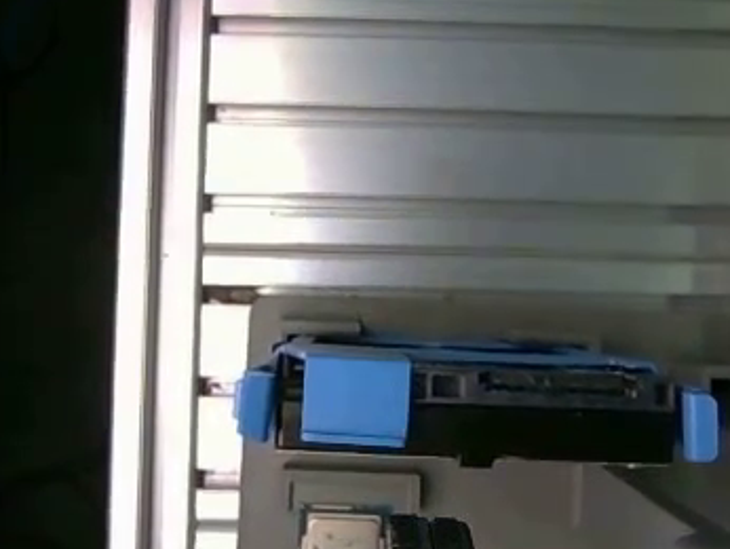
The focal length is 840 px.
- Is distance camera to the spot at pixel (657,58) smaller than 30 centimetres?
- no
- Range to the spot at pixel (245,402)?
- approx. 20.1 centimetres
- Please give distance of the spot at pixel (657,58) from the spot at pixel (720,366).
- approx. 13.8 centimetres
